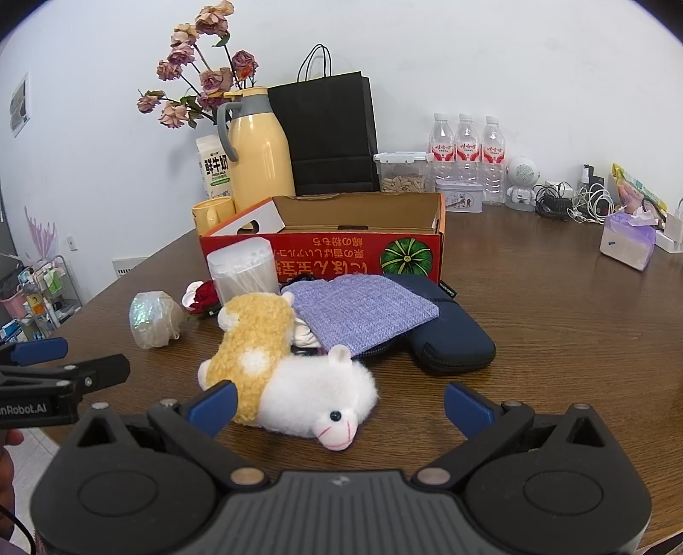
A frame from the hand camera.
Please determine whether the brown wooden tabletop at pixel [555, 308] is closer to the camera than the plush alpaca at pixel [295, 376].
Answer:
No.
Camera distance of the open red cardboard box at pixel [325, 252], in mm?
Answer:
362 millimetres.
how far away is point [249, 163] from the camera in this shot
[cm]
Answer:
58.2 centimetres.
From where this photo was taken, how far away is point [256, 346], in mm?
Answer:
206 millimetres.
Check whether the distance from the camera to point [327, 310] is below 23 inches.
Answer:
Yes.
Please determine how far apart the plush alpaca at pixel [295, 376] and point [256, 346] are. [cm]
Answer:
3.4 centimetres.
